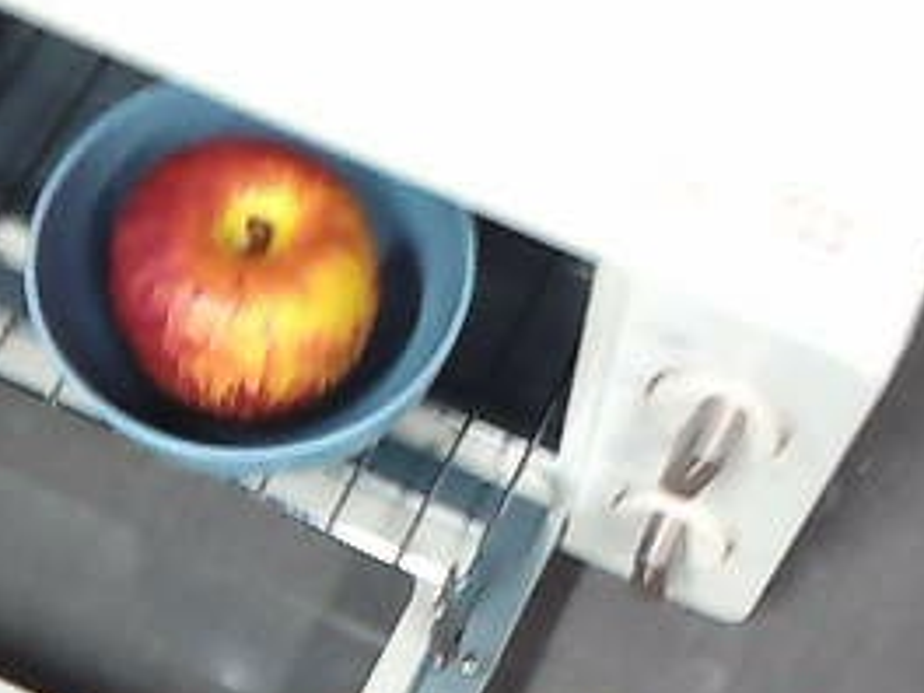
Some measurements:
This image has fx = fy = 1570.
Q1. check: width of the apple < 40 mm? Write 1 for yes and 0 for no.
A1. 0

